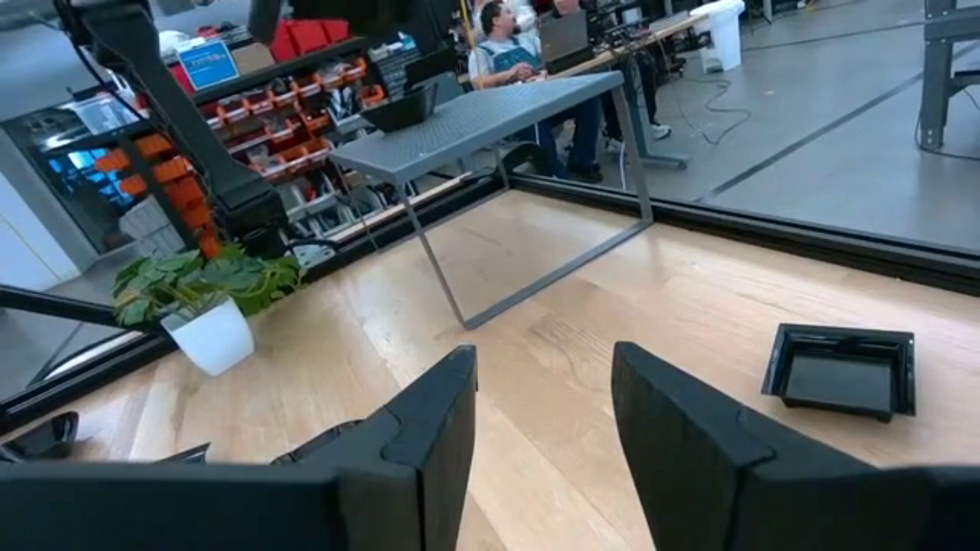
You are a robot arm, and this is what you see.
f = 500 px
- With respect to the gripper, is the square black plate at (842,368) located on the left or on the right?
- Right
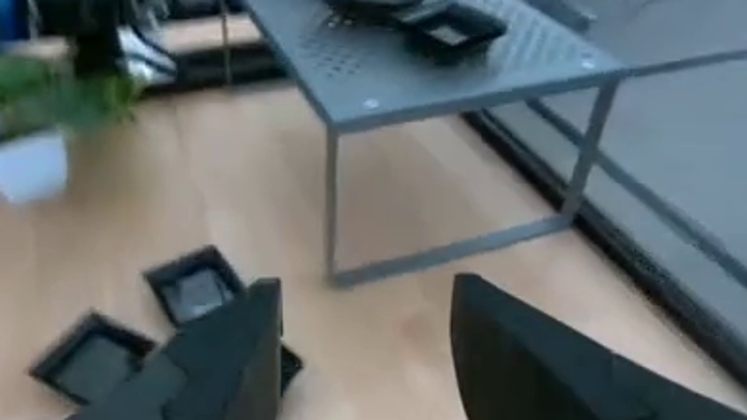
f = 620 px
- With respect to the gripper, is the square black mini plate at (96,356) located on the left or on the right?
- Left
